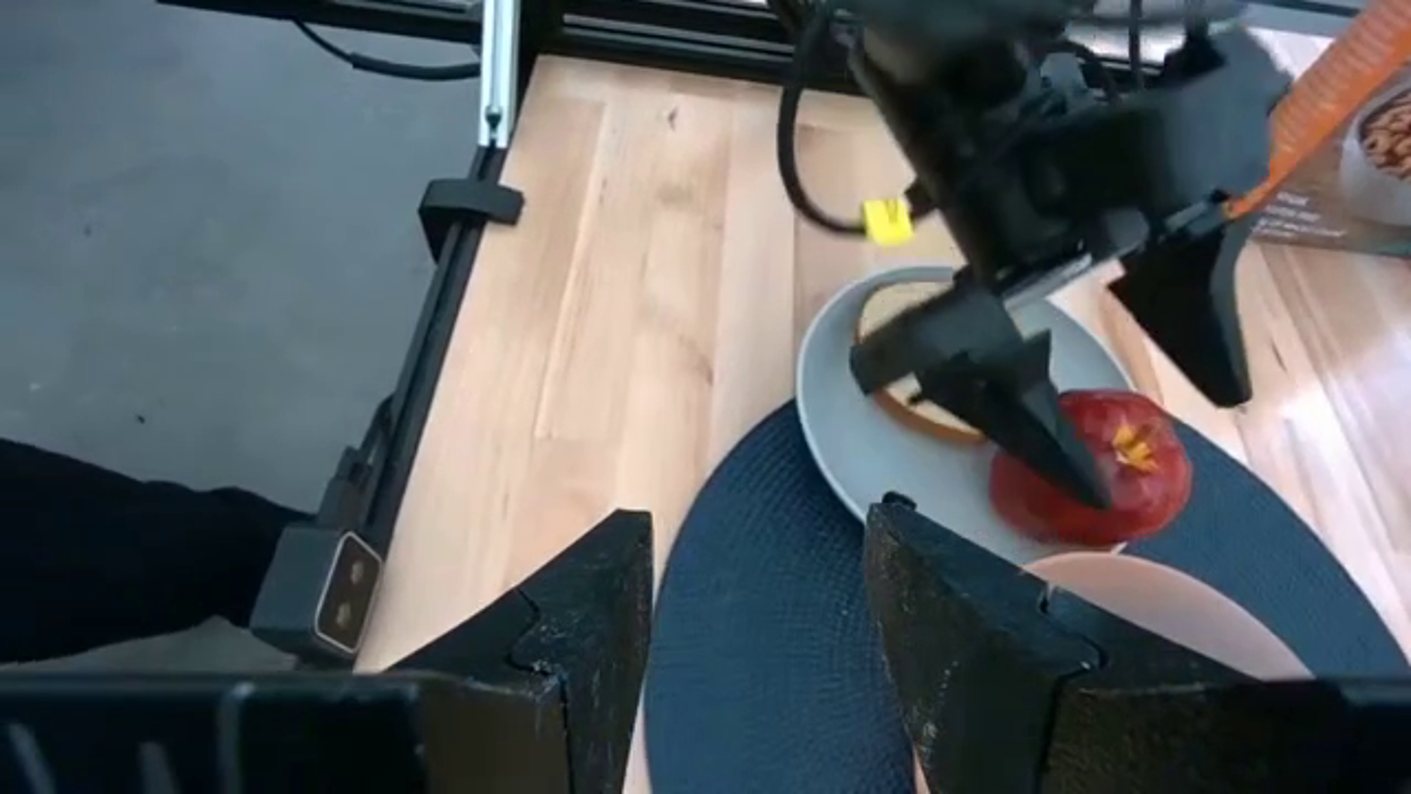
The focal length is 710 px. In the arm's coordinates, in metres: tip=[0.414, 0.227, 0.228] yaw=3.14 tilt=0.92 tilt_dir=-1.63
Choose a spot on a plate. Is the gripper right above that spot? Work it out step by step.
Plate: at (874, 459)
Going straight down, the gripper lands at: (680, 732)
Gap right in the image ≈ 0.101 m
Gap up in the image ≈ 0.133 m
Image right, in the arm's axes = (cos(yaw), sin(yaw)) = (cos(3.14), sin(3.14)) = (-1.000, 0.002)
Image up, in the arm's axes = (-sin(yaw), cos(yaw)) = (-0.002, -1.000)
Move = gap right · image right + gap up · image up = 0.101 · (-1.000, 0.002) + 0.133 · (-0.002, -1.000) = (-0.101, -0.133) m
Goal = tip + move = (0.414, 0.227) + (-0.101, -0.133) = (0.313, 0.094) m
Distance to move = √((-0.101)² + (-0.133)²) = 0.167 m
Lined up (within 0.02 m)? 0.167 ≥ 0.02, so no
